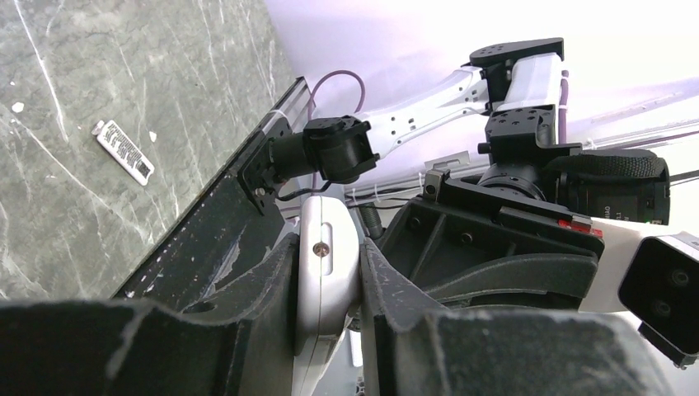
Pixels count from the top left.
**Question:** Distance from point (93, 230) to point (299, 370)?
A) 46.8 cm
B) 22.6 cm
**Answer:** B

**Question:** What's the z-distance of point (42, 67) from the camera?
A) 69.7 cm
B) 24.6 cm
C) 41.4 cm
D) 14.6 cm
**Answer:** B

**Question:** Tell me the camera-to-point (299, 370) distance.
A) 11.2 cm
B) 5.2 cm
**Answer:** A

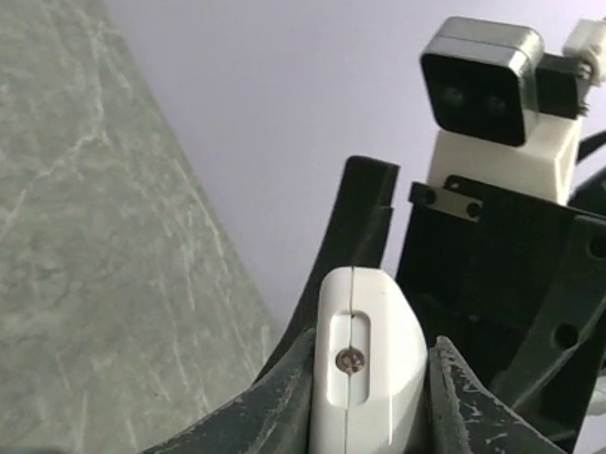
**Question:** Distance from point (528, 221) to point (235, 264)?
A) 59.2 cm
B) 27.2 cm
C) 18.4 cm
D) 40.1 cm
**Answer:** A

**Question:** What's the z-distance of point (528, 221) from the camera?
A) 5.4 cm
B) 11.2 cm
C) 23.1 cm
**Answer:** C

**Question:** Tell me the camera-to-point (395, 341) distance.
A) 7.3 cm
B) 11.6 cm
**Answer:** B

